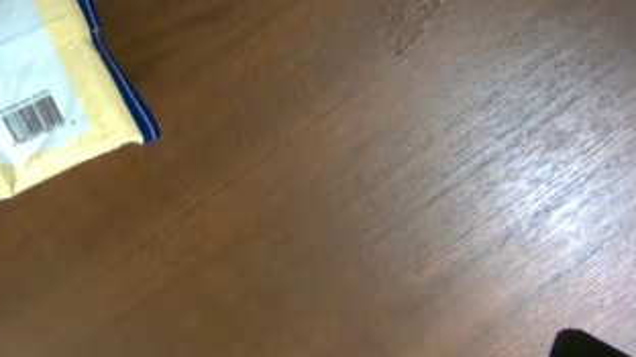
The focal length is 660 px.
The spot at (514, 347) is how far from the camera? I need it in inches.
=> The camera is 16.4 inches from the spot at (514, 347).
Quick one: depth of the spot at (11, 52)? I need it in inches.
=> It's roughly 10.9 inches from the lens.
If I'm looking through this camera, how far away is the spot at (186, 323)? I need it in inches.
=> It's about 14.5 inches away.
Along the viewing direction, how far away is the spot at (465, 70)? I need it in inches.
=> Looks like 14.2 inches.
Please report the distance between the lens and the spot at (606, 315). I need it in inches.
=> Around 16.7 inches.
